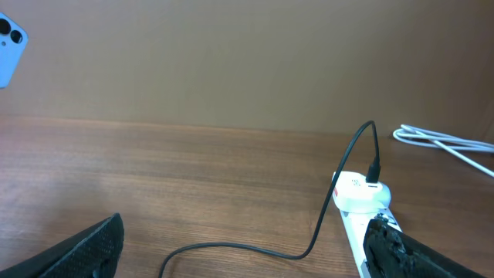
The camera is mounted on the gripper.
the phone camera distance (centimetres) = 25.3
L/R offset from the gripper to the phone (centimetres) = left 23.5
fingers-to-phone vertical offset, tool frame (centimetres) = up 5.9
